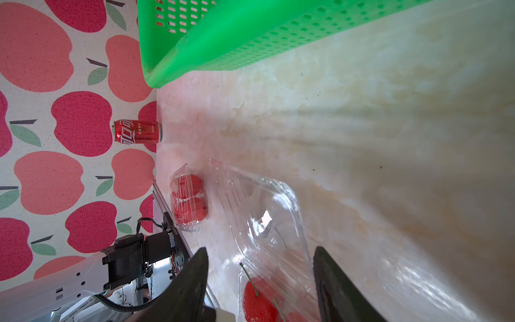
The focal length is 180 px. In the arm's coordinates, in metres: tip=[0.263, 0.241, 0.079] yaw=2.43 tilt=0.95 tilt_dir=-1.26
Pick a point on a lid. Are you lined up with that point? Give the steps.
Lid: at (260, 204)
Spot straight below the gripper: (326, 227)
Gap right in the image ≈ -0.079 m
Gap up in the image ≈ 0.001 m
Image right, in the arm's axes = (cos(yaw), sin(yaw)) = (cos(2.43), sin(2.43)) = (-0.757, 0.653)
Image up, in the arm's axes = (-sin(yaw), cos(yaw)) = (-0.653, -0.757)
Move = gap right * image right + gap up * image up = -0.079 * (-0.757, 0.653) + 0.001 * (-0.653, -0.757) = (0.059, -0.052) m
Target = tip + move = (0.263, 0.241) + (0.059, -0.052) = (0.322, 0.189) m
Distance to move = sqrt(0.059^2 + (-0.052)^2) = 0.079 m
Lined up (within 0.02 m)? 0.079 >= 0.02, so no
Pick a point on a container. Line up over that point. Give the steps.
Container: at (195, 35)
Spot straight below the gripper: (326, 227)
Gap right in the image ≈ -0.032 m
Gap up in the image ≈ 0.115 m
Image right, in the arm's axes = (cos(yaw), sin(yaw)) = (cos(2.43), sin(2.43)) = (-0.757, 0.653)
Image up, in the arm's axes = (-sin(yaw), cos(yaw)) = (-0.653, -0.757)
Move = gap right * image right + gap up * image up = -0.032 * (-0.757, 0.653) + 0.115 * (-0.653, -0.757) = (-0.051, -0.108) m
Target = tip + move = (0.263, 0.241) + (-0.051, -0.108) = (0.212, 0.133) m
Distance to move = sqrt((-0.051)^2 + (-0.108)^2) = 0.119 m
Lined up before moving (within 0.02 m)? 0.119 >= 0.02, so no
